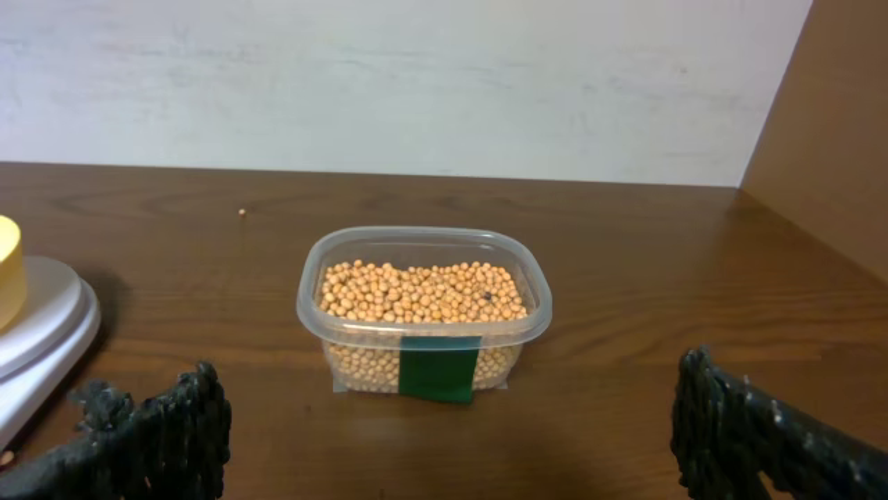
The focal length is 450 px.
the green label seen at x=436, y=370 lateral offset from jaws - Left 0.3 cm
hand lateral shift for the scale seen at x=47, y=335 - Left 24.1 cm
end effector approach distance the green label seen at x=436, y=370 - 14.3 cm
